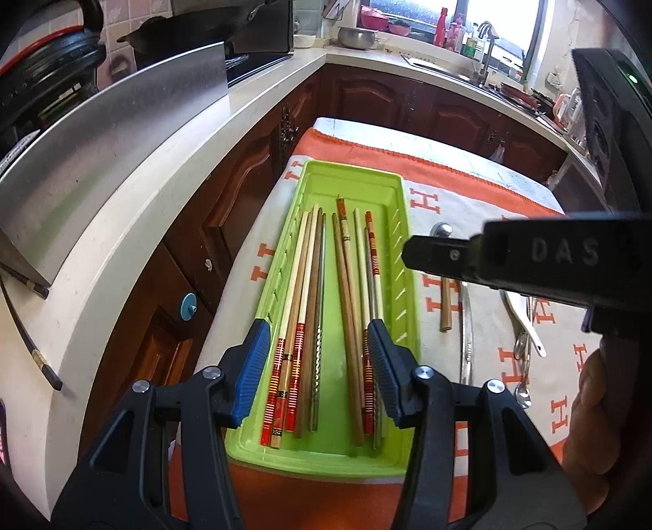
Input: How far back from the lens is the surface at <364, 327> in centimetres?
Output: 21.2 cm
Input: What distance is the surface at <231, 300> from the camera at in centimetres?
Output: 21.7 cm
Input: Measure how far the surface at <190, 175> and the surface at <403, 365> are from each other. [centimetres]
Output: 23.0 cm
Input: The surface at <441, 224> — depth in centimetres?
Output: 29.6 cm
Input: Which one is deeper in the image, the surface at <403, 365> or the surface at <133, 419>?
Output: The surface at <403, 365>
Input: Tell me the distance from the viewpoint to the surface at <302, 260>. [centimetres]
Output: 24.7 cm
